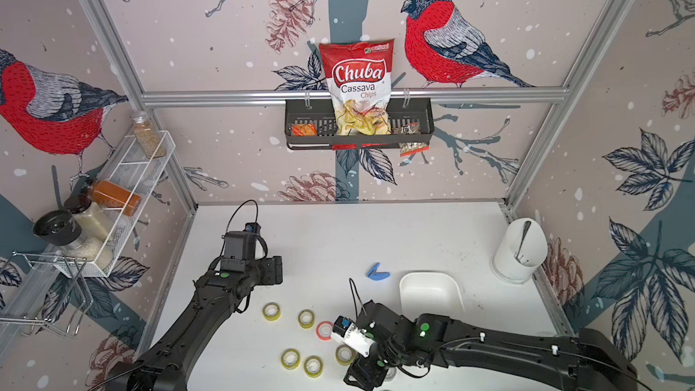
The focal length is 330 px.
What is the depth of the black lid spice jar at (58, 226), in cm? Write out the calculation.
Physical size: about 6.3 cm
Endpoints: (49, 243), (66, 210)
Apparent size = sqrt((66 - 49)^2 + (243 - 210)^2) = 37 px
Distance = focal length * physical size / apparent size = 330 * 6.3 / 37 = 56.2 cm
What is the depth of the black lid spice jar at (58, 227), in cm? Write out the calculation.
Physical size: about 8.0 cm
Endpoints: (38, 217), (79, 237)
Apparent size = sqrt((79 - 38)^2 + (237 - 217)^2) = 46 px
Distance = focal length * physical size / apparent size = 330 * 8.0 / 46 = 57.4 cm
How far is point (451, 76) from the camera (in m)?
0.941
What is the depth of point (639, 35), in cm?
72.8
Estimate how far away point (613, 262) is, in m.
0.823
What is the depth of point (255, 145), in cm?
108.9
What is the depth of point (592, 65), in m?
0.866
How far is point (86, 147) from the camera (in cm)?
77.8
